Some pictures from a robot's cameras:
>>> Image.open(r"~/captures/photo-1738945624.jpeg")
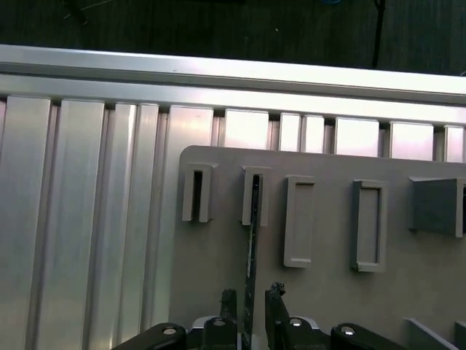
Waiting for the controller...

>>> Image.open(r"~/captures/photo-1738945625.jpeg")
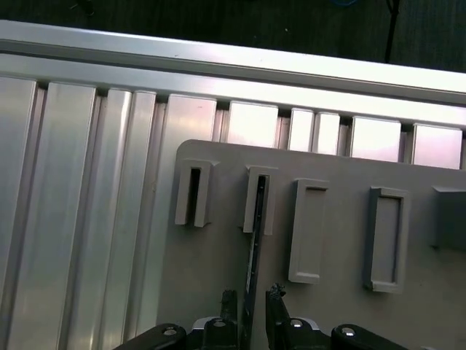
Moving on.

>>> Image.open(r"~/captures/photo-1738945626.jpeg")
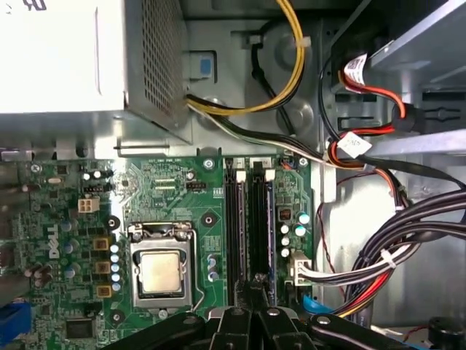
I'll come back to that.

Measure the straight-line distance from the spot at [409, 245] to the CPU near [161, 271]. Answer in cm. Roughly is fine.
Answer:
about 17cm
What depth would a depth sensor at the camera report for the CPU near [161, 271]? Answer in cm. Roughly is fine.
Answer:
about 22cm
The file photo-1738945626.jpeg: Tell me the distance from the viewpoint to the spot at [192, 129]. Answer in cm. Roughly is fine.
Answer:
about 23cm
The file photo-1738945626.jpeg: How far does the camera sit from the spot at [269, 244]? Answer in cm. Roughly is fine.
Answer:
about 21cm
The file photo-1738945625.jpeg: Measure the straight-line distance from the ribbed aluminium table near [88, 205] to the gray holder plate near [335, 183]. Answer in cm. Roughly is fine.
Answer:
about 15cm
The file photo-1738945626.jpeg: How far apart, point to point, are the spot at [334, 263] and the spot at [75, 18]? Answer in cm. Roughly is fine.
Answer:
about 24cm
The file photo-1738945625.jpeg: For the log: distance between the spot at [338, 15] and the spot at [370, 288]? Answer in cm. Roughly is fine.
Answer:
about 115cm
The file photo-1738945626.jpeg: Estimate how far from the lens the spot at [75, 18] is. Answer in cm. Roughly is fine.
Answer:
about 8cm
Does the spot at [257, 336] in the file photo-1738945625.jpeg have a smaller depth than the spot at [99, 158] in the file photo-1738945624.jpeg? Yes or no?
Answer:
yes
